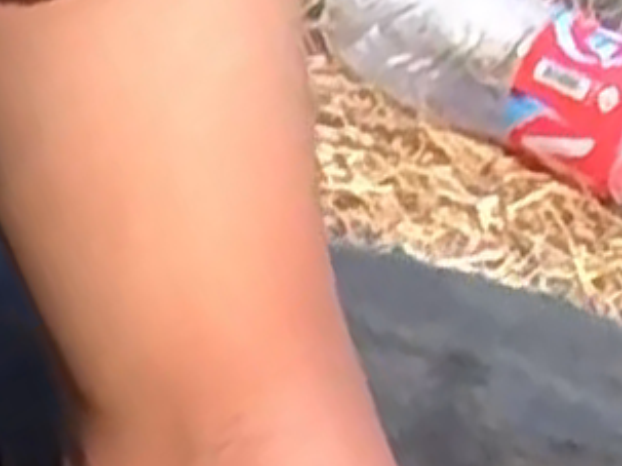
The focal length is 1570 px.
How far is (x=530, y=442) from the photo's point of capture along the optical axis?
1.263 feet

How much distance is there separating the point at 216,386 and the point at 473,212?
1.705 feet

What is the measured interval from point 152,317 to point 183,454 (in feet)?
0.092

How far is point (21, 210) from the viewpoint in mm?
298

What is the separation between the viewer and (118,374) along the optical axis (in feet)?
1.014

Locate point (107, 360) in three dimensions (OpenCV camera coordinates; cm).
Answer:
(-3.9, 2.5, 30.9)

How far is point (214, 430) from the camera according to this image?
12.04 inches

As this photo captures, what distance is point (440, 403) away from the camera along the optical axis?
40.5 centimetres

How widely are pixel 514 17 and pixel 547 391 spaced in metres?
0.481

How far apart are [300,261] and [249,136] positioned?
0.033 m

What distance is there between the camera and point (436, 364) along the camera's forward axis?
1.349ft

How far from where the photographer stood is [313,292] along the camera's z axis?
0.331 meters

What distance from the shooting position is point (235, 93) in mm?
296

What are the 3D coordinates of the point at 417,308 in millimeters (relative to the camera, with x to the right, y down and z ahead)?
(29, 20, 422)

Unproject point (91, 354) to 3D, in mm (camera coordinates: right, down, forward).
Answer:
(-42, 24, 311)

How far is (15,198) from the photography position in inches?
11.73

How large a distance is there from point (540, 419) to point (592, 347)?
0.027 metres
